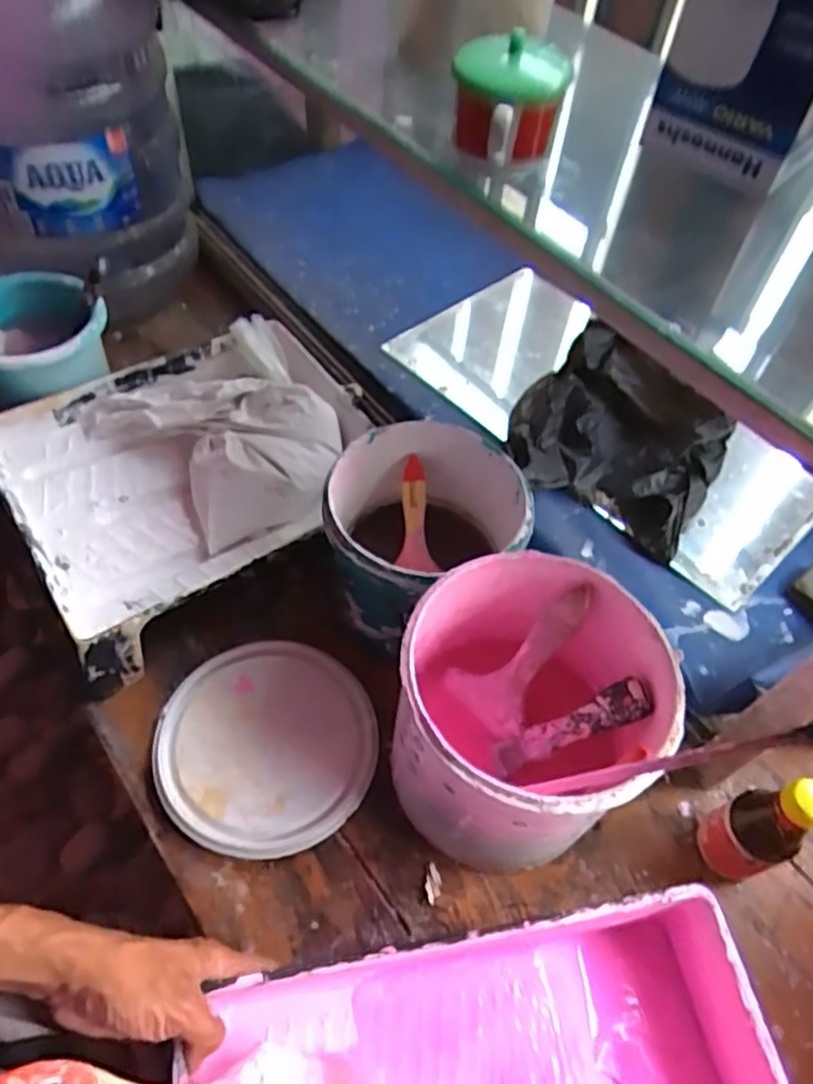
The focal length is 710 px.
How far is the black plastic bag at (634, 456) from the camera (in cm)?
73.3
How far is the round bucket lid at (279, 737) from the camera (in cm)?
59.3
